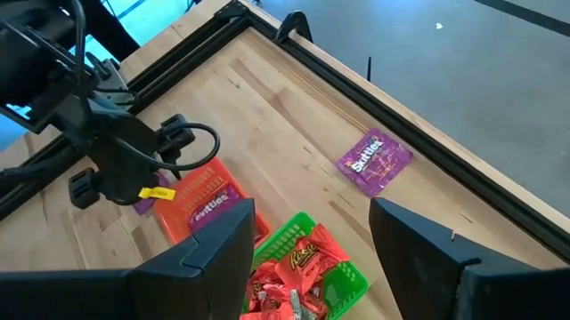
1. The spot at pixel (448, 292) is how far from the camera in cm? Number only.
6.3
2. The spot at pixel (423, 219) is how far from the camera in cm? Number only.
8.6
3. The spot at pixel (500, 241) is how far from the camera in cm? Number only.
33.0
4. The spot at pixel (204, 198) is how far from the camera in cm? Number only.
44.5
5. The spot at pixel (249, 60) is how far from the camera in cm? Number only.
56.5
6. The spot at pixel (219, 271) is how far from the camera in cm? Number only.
6.6
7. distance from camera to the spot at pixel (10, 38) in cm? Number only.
25.6
